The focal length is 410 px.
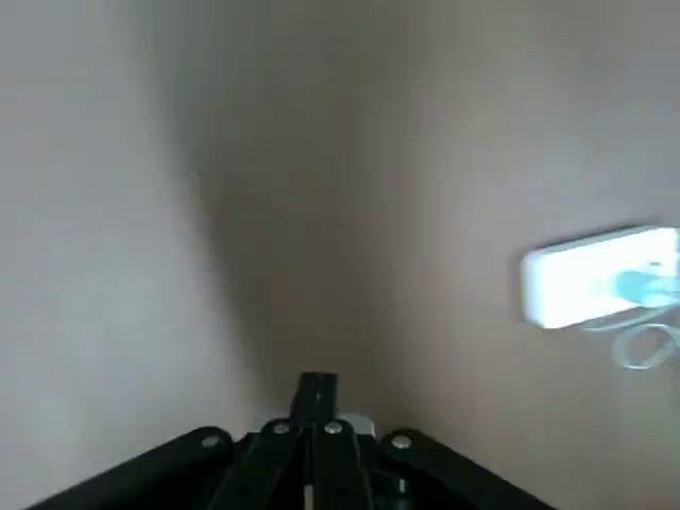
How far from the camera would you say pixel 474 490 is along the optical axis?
84 millimetres

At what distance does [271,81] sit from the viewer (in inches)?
14.55

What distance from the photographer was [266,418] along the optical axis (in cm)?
42.6

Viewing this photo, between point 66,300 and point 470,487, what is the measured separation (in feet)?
1.28

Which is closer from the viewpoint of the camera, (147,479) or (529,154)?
(147,479)

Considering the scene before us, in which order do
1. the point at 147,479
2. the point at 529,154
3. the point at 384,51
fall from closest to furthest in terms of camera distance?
the point at 147,479 < the point at 384,51 < the point at 529,154

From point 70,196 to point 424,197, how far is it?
326mm

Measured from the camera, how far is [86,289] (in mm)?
366

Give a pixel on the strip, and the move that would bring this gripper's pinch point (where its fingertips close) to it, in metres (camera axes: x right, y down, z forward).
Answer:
(600,274), offset (0.296, -0.035, 0.299)

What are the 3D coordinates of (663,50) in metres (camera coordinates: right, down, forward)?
(0.354, -0.232, 0.451)

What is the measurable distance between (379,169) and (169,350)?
26.8cm

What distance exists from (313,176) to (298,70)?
9.6 cm

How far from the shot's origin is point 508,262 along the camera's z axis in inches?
18.04

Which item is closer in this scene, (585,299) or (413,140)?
(413,140)

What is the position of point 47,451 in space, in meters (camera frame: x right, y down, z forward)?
(-0.275, 0.178, 0.382)

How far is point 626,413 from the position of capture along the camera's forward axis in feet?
1.75

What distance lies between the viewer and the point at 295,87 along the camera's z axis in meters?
0.38

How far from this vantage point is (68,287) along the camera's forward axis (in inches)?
14.27
